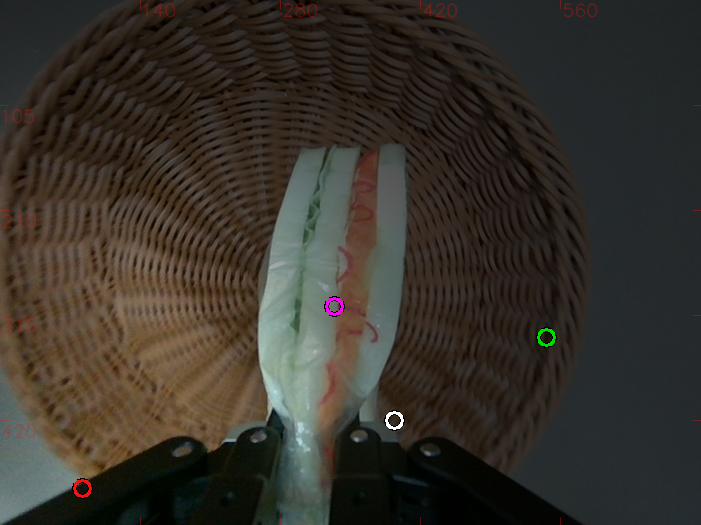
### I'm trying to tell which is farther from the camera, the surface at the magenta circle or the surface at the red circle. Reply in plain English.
The surface at the magenta circle is further away.

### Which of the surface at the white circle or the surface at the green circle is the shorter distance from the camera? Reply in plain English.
The surface at the green circle is the nearer one.

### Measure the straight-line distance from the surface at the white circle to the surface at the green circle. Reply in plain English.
Around 0.103 m.

